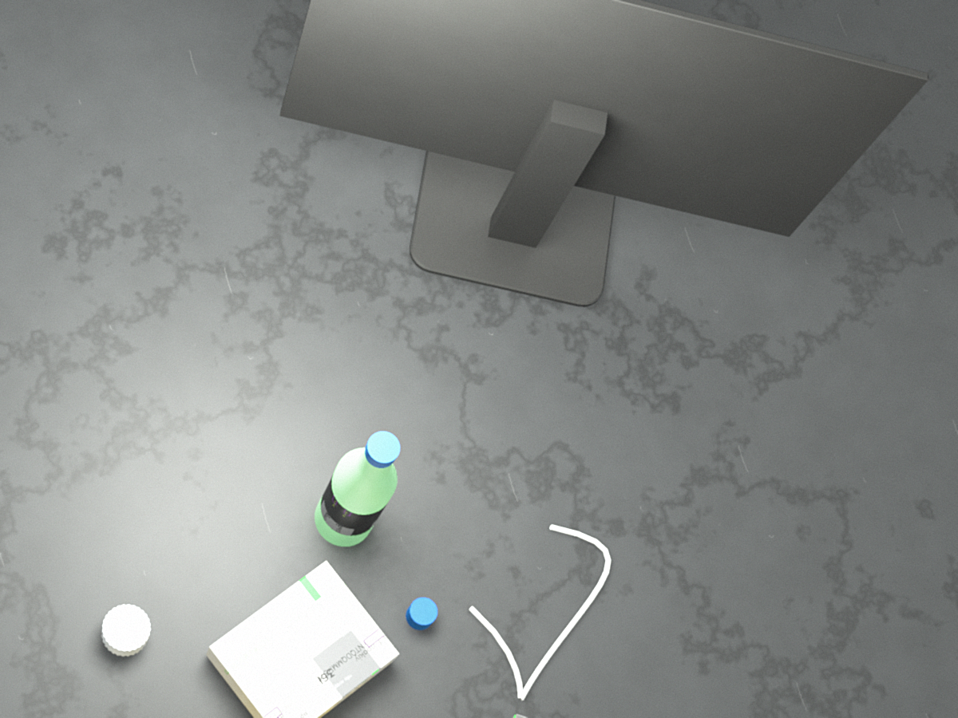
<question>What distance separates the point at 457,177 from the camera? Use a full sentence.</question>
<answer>The point at 457,177 has a depth from the camera of 2.13 m.</answer>
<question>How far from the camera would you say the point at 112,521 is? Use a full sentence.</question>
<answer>In camera coordinates, the point at 112,521 has a depth of 1.92 m.</answer>
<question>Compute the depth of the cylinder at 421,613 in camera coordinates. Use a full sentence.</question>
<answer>The camera is separated from the cylinder at 421,613 by 1.93 m.</answer>
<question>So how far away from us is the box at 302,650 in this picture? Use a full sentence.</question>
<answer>The photo places the box at 302,650 at a depth of 1.88 m.</answer>
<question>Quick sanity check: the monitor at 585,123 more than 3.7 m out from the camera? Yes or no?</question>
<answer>no</answer>
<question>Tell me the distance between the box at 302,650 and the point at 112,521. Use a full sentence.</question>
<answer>The distance separating the box at 302,650 and the point at 112,521 is roughly 0.23 m.</answer>
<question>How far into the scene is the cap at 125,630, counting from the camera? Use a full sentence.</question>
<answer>Measured from the camera, the cap at 125,630 is 1.86 m away.</answer>
